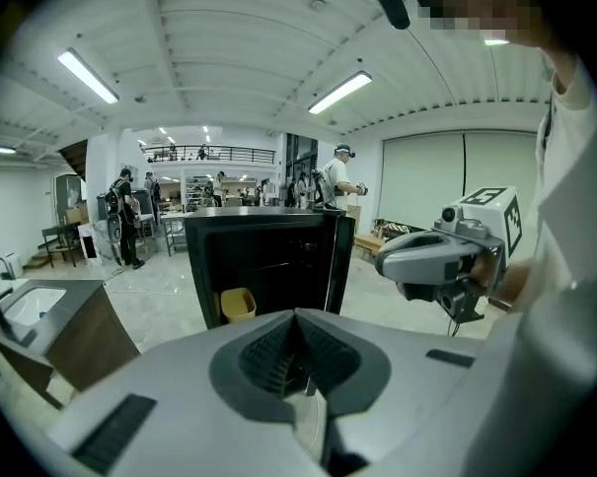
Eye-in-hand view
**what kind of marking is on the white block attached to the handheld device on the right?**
It has black and white square fiducial-style markers on its faces.

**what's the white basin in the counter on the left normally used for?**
Washing things

**Where along the depth axis is the spot at (366, 157), counting from the camera? Roughly is fine.**
3.0 m

**I want to know how far the yellow container at (238, 302) is from the camera. Roughly is fine.**
0.5 m

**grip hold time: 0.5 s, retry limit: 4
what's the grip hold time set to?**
The grip hold time is 0.5 s.

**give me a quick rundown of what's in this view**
It's a fisheye view of a large bright indoor workspace with a dark open-fronted cabinet in the middle and grey gripper jaws in the foreground. A person on the right holds another handheld gripper device, and several people stand further back. There's a sink counter on the left and a railed upper level at the back.

**How far off is the spot at (201, 121) from the spot at (408, 160)? Roughly is fine.**
4.3 m

